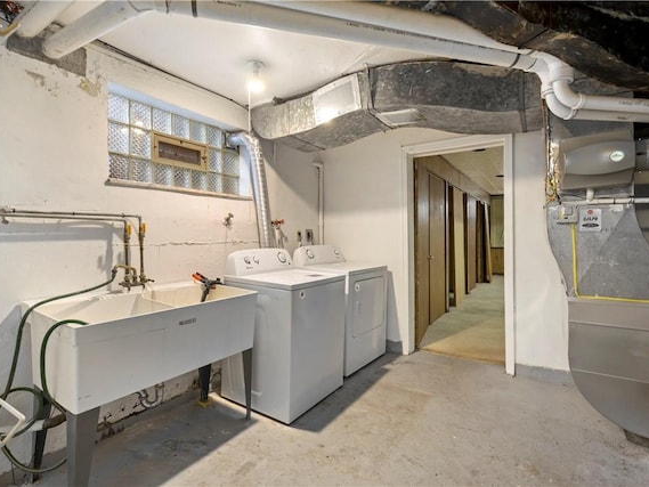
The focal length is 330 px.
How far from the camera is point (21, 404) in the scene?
1.74 m

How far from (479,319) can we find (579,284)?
279cm

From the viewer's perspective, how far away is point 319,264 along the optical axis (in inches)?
127

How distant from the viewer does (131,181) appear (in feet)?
7.25

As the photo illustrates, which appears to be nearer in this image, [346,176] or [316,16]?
[316,16]

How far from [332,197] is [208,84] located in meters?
1.65

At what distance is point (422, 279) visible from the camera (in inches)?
148

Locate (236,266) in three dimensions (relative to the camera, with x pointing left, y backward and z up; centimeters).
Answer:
(64, -249, -17)

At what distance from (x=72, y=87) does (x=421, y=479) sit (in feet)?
9.19

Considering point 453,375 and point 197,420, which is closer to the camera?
point 197,420

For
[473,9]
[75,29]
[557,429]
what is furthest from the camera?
[557,429]

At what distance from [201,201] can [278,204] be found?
831 millimetres

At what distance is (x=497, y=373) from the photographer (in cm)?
280

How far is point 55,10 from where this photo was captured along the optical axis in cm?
150

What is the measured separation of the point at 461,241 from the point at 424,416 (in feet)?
14.3

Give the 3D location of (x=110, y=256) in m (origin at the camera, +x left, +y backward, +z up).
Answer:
(1.30, -2.09, -0.08)

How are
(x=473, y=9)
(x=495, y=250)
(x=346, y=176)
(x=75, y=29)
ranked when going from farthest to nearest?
(x=495, y=250)
(x=346, y=176)
(x=75, y=29)
(x=473, y=9)

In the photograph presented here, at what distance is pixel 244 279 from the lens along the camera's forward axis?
2.36m

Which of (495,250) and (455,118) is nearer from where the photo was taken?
(455,118)

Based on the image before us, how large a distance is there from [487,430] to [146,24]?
10.0 feet

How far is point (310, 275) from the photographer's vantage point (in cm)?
252

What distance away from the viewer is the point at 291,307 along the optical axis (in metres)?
2.10

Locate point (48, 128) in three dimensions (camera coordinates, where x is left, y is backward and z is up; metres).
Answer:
(1.47, -1.84, 0.62)
